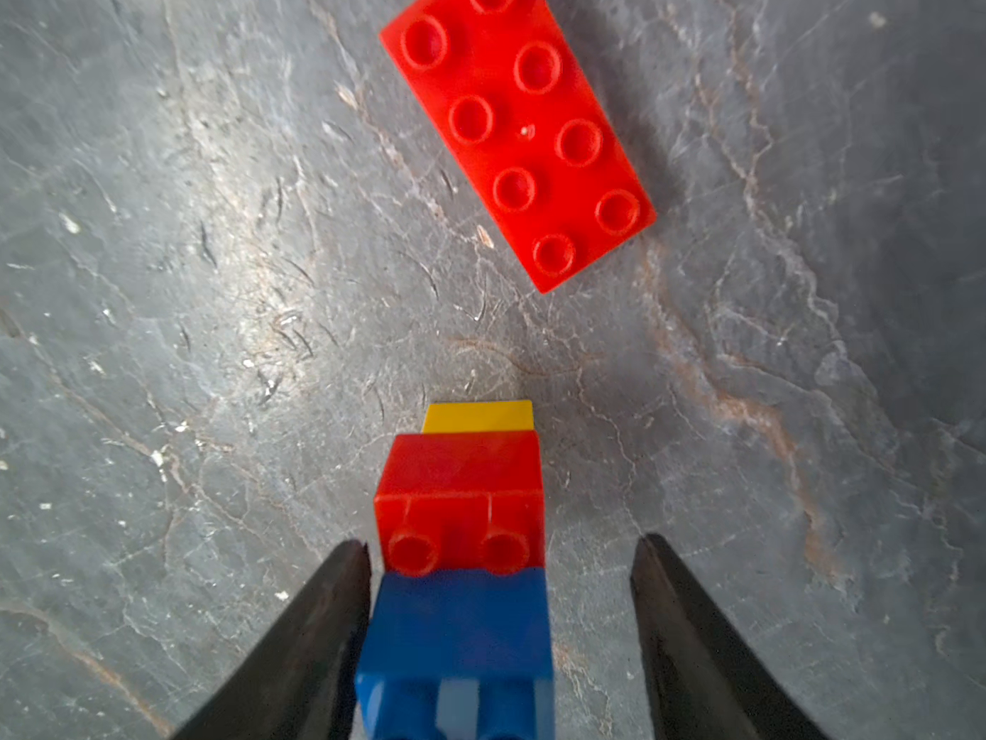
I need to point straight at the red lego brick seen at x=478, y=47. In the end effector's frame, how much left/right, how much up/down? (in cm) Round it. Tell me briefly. Go 1 cm left and 9 cm up.
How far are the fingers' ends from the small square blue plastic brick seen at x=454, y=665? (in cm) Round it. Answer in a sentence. Measured from the fingertips, the small square blue plastic brick seen at x=454, y=665 is 2 cm away.
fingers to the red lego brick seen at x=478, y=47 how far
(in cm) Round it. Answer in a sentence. Measured from the fingertips, the red lego brick seen at x=478, y=47 is 10 cm away.
